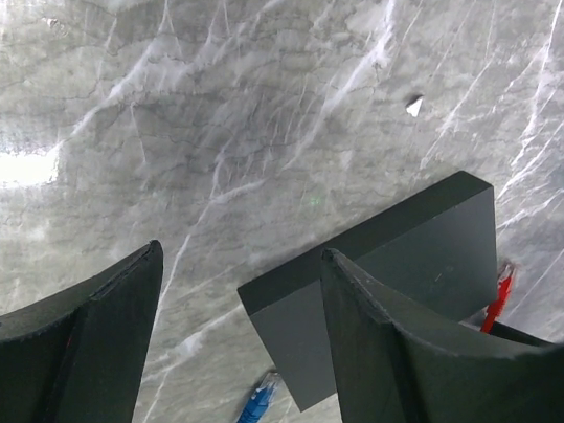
Q: hey which is nearer the gripper tips, the red plug or the dark grey Mercury switch?
A: the dark grey Mercury switch
